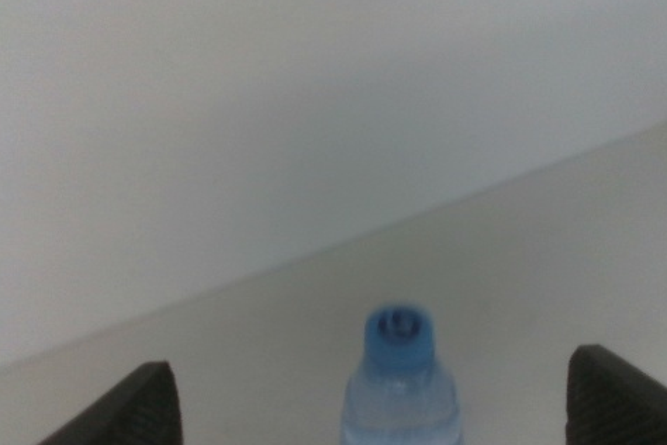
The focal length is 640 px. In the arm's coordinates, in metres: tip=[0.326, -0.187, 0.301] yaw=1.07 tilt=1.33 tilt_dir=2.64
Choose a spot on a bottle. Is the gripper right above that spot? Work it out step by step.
Bottle: pixel (398, 392)
Spot straight below the gripper: below the image
Error right in the image ≈ 0.013 m
Error up in the image ≈ 0.135 m
Image right, in the arm's axes = (cos(yaw), sin(yaw)) = (cos(1.07), sin(1.07)) = (0.480, 0.877)
Image up, in the arm's axes = (-sin(yaw), cos(yaw)) = (-0.877, 0.480)
Move = error right · image right + error up · image up = 0.013 · (0.480, 0.877) + 0.135 · (-0.877, 0.480) = (-0.112, 0.076) m
Goal = tip + move = (0.326, -0.187) + (-0.112, 0.076) = (0.214, -0.111) m
Distance to move = √((-0.112)² + 0.076²) = 0.135 m
Lined up (within 0.02 m)? 0.135 ≥ 0.02, so no
